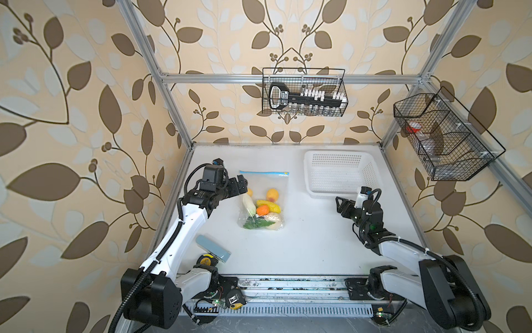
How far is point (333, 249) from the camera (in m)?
0.860
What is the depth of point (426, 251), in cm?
48.8
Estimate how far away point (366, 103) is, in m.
1.054
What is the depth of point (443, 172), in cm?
66.3
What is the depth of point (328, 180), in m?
1.068
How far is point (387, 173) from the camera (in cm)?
110.3
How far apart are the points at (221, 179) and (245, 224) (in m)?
0.323
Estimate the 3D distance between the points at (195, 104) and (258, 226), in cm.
69.3
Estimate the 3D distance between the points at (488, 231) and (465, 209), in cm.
9.7
